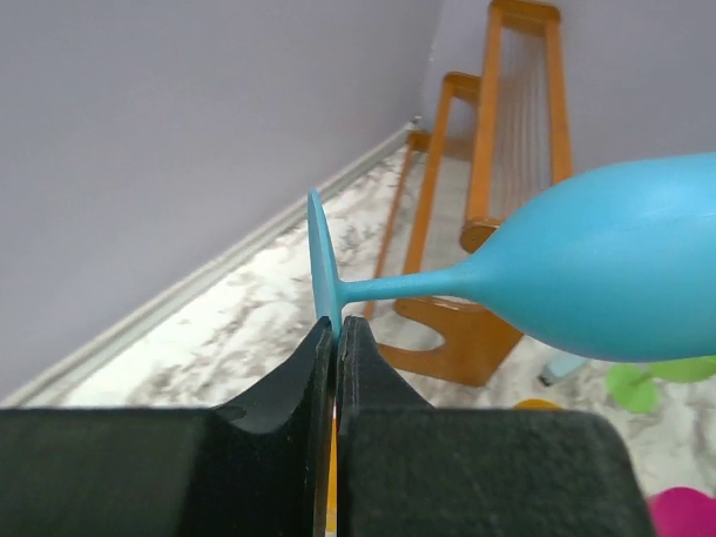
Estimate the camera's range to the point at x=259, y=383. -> I'd say 0.09 m.
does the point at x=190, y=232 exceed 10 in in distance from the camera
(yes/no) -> Yes
